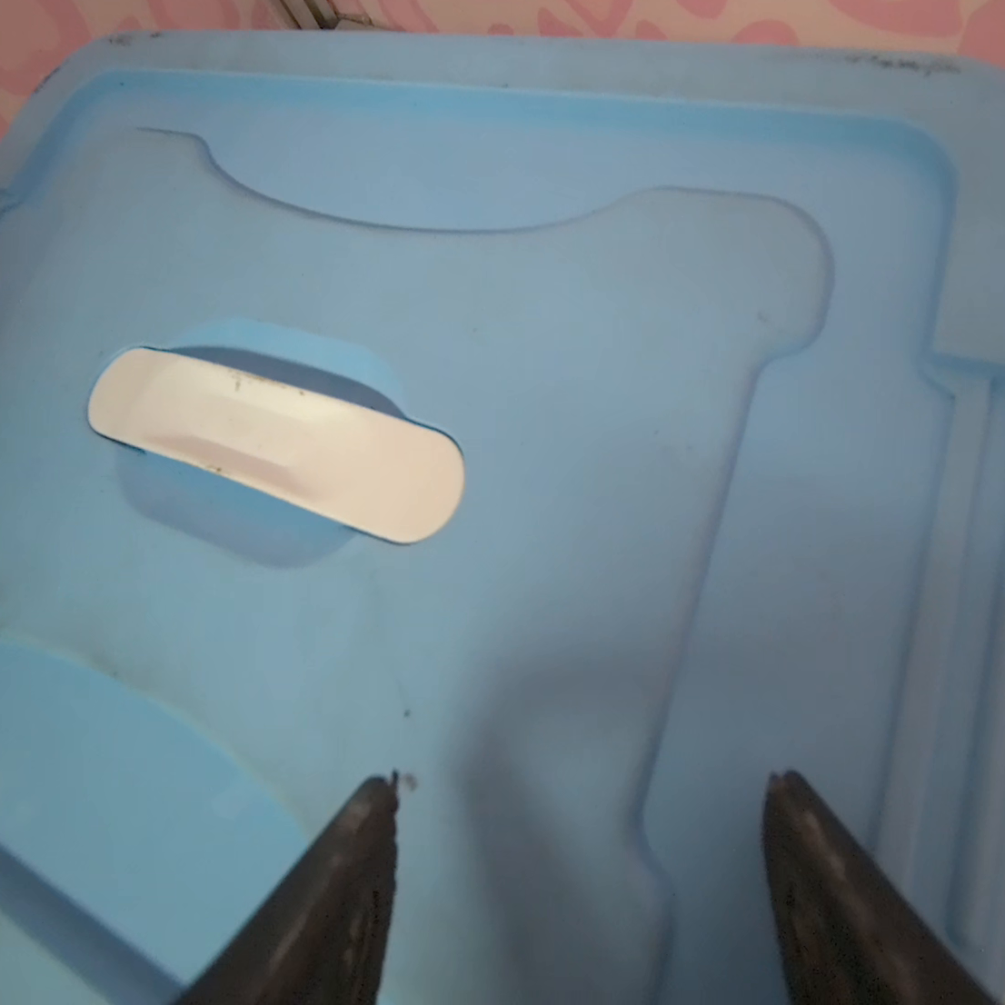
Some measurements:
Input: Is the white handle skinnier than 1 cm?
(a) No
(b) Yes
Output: (a) No
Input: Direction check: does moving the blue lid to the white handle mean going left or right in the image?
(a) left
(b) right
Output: (a) left
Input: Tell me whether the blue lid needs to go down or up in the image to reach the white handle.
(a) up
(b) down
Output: (b) down
